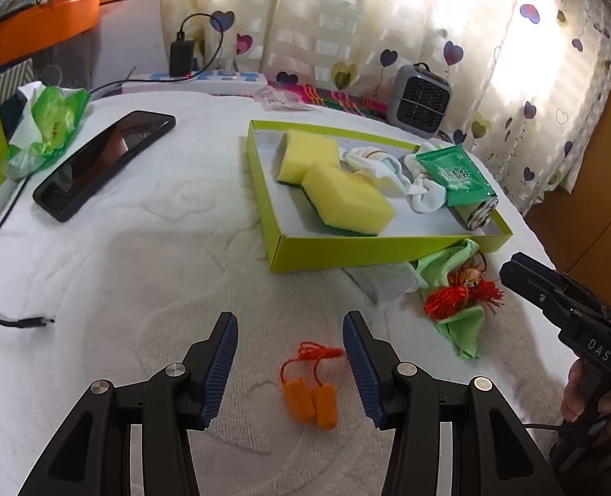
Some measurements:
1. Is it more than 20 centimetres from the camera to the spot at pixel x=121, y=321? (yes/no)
No
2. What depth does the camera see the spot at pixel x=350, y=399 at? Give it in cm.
13.2 centimetres
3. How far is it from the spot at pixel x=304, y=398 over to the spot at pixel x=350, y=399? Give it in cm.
3.0 centimetres
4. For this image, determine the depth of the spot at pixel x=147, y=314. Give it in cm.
13.1 centimetres
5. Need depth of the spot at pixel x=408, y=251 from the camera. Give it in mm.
190 millimetres
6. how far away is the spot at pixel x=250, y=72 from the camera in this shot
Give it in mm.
452 millimetres
